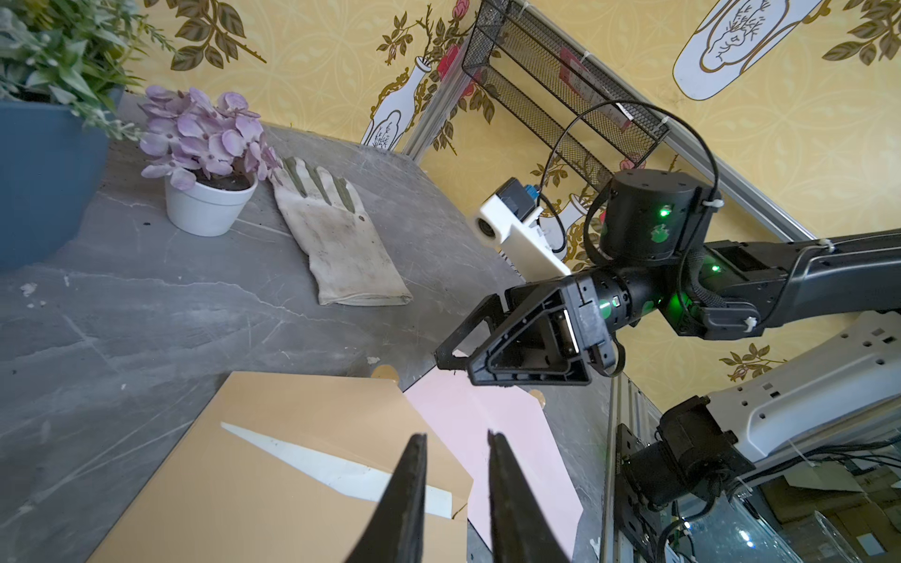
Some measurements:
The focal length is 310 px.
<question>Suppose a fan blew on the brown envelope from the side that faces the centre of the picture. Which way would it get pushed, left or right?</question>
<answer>Left</answer>
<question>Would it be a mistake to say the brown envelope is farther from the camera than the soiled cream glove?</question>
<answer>Yes</answer>
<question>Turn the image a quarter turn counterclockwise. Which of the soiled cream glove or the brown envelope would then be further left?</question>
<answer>The soiled cream glove</answer>
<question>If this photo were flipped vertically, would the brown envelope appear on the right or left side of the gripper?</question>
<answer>Left</answer>
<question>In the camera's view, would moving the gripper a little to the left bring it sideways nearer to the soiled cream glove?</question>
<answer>Yes</answer>
